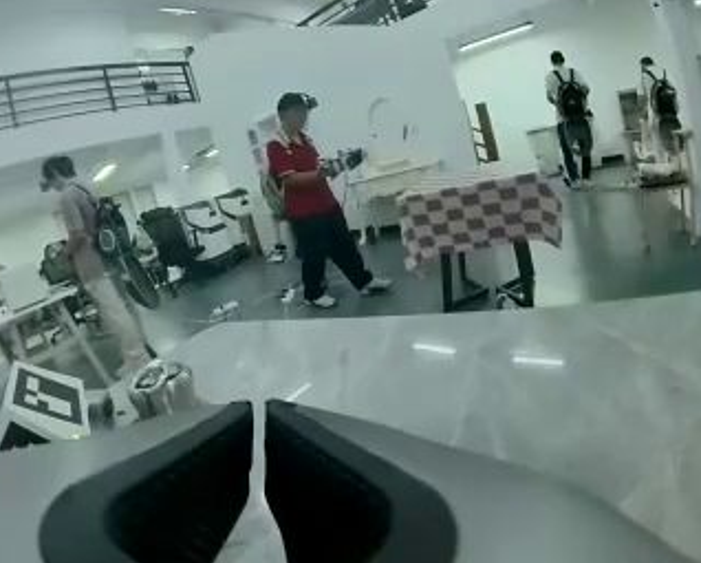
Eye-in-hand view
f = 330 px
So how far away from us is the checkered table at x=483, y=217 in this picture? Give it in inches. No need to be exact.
64 inches

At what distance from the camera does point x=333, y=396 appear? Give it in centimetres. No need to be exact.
42 centimetres

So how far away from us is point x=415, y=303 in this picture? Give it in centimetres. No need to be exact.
250 centimetres

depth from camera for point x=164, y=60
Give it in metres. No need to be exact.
5.05 metres

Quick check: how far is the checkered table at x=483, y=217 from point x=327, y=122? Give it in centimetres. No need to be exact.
325 centimetres

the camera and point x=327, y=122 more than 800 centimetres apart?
no

